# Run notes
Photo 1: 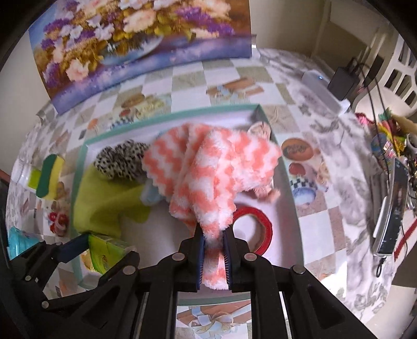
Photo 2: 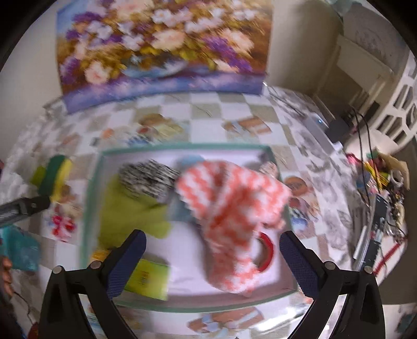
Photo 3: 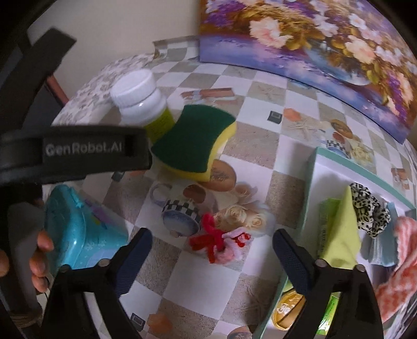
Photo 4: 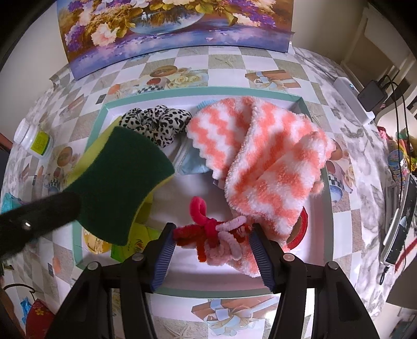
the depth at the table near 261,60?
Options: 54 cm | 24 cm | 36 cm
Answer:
24 cm
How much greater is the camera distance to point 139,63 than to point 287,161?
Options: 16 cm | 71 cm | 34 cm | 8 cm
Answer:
16 cm
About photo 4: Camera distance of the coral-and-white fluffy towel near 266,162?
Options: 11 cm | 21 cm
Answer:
11 cm
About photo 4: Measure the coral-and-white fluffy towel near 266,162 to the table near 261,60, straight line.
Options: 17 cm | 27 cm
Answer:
27 cm
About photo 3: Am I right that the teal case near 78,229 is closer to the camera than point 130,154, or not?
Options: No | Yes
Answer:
No
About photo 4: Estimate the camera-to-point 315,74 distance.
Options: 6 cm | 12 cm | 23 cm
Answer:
23 cm
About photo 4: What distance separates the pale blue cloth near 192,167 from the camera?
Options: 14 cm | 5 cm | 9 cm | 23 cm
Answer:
14 cm
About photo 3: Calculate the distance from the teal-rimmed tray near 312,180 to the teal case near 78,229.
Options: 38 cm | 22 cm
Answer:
22 cm
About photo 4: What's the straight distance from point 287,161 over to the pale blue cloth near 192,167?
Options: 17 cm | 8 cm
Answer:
8 cm
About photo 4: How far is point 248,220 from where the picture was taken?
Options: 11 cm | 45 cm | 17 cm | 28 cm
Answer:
11 cm
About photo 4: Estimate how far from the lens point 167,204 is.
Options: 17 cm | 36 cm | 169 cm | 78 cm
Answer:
17 cm
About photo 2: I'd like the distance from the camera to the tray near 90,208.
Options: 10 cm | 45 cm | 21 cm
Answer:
21 cm
